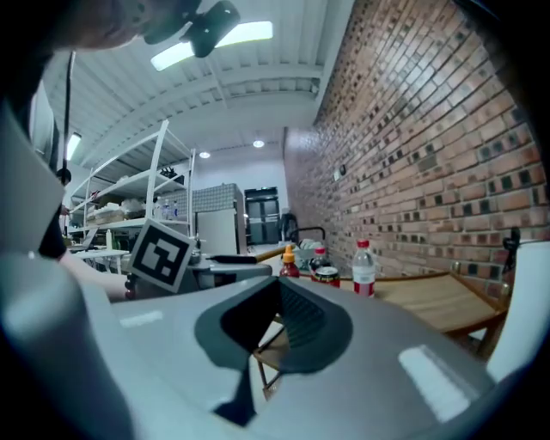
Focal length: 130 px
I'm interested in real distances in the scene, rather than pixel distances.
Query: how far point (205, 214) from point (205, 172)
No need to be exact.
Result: ~4.7 m
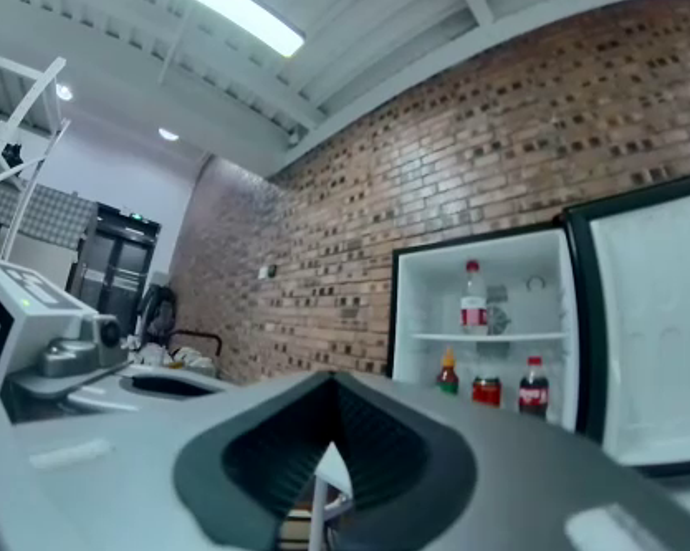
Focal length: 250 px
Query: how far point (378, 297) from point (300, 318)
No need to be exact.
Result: ~0.6 m
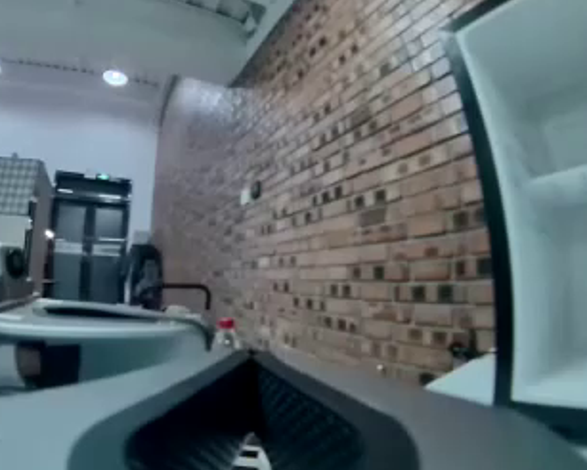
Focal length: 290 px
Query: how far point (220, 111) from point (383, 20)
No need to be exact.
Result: ~1.8 m
